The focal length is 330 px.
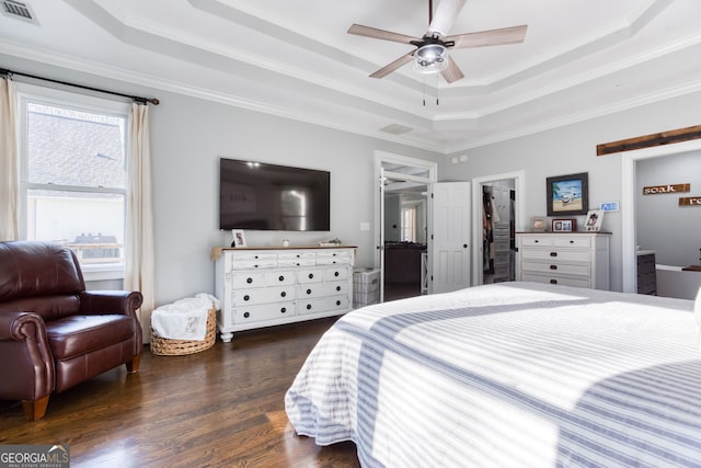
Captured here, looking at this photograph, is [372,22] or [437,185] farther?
[437,185]

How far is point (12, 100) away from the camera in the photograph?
8.68 feet

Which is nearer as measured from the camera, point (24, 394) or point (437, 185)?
point (24, 394)

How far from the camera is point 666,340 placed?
3.60 feet

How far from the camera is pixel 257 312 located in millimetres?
3424

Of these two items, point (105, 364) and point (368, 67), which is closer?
point (105, 364)

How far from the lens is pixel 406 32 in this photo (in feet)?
9.98

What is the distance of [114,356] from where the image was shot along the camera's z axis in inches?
91.0

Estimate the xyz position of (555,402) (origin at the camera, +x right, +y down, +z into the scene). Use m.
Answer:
(0.50, 0.41, 0.80)

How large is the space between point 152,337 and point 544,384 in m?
3.19

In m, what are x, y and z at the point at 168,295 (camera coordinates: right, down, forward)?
(-1.87, 0.63, 3.33)

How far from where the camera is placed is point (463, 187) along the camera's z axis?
5.28m

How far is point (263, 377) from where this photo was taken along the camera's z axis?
246 centimetres

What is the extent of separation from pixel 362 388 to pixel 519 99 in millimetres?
4145

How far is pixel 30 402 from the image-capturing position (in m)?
1.86

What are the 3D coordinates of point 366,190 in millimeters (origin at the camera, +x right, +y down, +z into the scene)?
(236, -652, 4844)

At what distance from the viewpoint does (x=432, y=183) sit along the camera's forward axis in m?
5.56

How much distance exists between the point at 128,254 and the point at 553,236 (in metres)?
4.58

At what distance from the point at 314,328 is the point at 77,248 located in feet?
8.07

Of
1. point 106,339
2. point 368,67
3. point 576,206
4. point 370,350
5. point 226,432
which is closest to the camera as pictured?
point 370,350

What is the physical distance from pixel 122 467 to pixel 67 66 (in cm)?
330

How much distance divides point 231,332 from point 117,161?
204 centimetres

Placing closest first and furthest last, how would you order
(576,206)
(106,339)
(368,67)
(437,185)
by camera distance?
(106,339) < (368,67) < (576,206) < (437,185)
